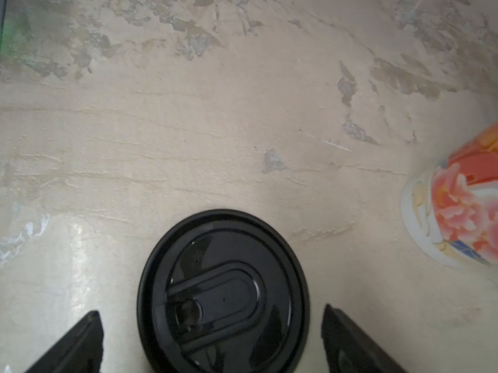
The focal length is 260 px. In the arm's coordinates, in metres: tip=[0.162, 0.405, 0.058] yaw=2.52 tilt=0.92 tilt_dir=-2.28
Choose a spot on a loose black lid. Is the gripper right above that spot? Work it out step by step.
Loose black lid: at (225, 351)
Going straight down, the gripper lands at: (208, 326)
Gap right in the picture ≈ 0.008 m
Gap up in the picture ≈ -0.009 m
Picture right, in the arm's axes = (cos(yaw), sin(yaw)) = (cos(2.52), sin(2.52)) = (-0.813, 0.582)
Picture up, in the arm's axes = (-sin(yaw), cos(yaw)) = (-0.582, -0.813)
Move = gap right × picture right + gap up × picture up = 0.008 × (-0.813, 0.582) + (-0.009) × (-0.582, -0.813) = (-0.001, 0.012) m
New position = tip + move = (0.162, 0.405) + (-0.001, 0.012) = (0.161, 0.417) m
Length of the move = √((-0.001)² + 0.012²) = 0.012 m
Lined up (within 0.02 m)? 0.012 < 0.02, so yes
